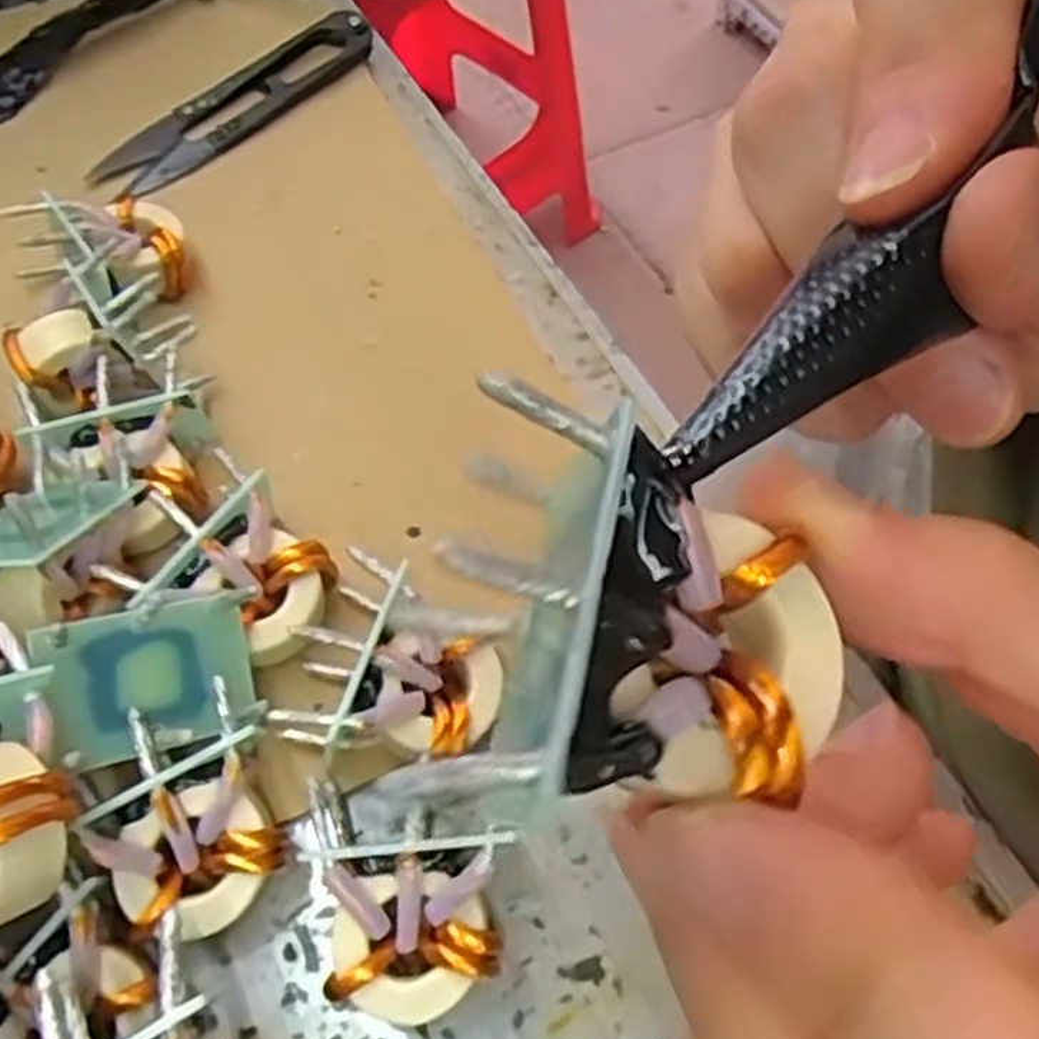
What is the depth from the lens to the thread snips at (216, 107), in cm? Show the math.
Opposite edges: (93, 188), (365, 20)
Physical size across the line of sight ≈ 10.3 cm
Size in pixels = sqrt((365 - 93)^2 + (188 - 20)^2) = 320 px
Focal length ≈ 1020 px
Distance from the camera = focal length * physical size / size in pixels = 1020 * 10.3 / 320 = 32.8 cm
